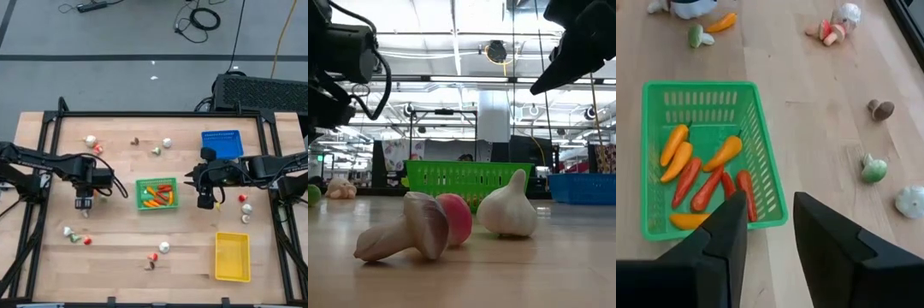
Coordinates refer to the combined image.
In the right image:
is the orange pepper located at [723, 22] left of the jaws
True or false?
True.
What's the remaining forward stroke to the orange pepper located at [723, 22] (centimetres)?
34.9 centimetres.
